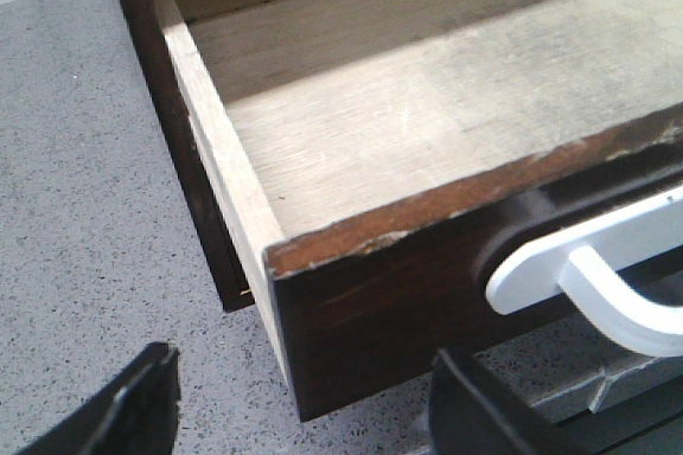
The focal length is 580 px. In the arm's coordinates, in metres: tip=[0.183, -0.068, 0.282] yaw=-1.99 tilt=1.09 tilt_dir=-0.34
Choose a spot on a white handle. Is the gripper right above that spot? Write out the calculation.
White handle: pixel (600, 280)
Going straight down, the gripper lands: below the picture
Error right in the picture ≈ 0.071 m
Error up in the picture ≈ 0.032 m
Picture right, in the arm's axes = (cos(yaw), sin(yaw)) = (cos(-1.99), sin(-1.99)) = (-0.407, -0.913)
Picture up, in the arm's axes = (-sin(yaw), cos(yaw)) = (0.913, -0.407)
Move = error right × picture right + error up × picture up = 0.071 × (-0.407, -0.913) + 0.032 × (0.913, -0.407) = (0.000, -0.078) m
New position = tip + move = (0.183, -0.068) + (0.000, -0.078) = (0.183, -0.146) m
Length of the move = √(0.000² + (-0.078)²) = 0.078 m
Lined up (within 0.02 m)? 0.078 ≥ 0.02, so no
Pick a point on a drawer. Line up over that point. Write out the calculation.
Drawer: pixel (399, 280)
Going straight down, the gripper lands: below the picture
Error right in the picture ≈ 0.022 m
Error up in the picture ≈ 0.027 m
Picture right, in the arm's axes = (cos(yaw), sin(yaw)) = (cos(-1.99), sin(-1.99)) = (-0.407, -0.913)
Picture up, in the arm's axes = (-sin(yaw), cos(yaw)) = (0.913, -0.407)
Move = error right × picture right + error up × picture up = 0.022 × (-0.407, -0.913) + 0.027 × (0.913, -0.407) = (0.016, -0.031) m
New position = tip + move = (0.183, -0.068) + (0.016, -0.031) = (0.199, -0.099) m
Length of the move = √(0.016² + (-0.031)²) = 0.035 m
Lined up before the move (within 0.02 m)? 0.035 ≥ 0.02, so no
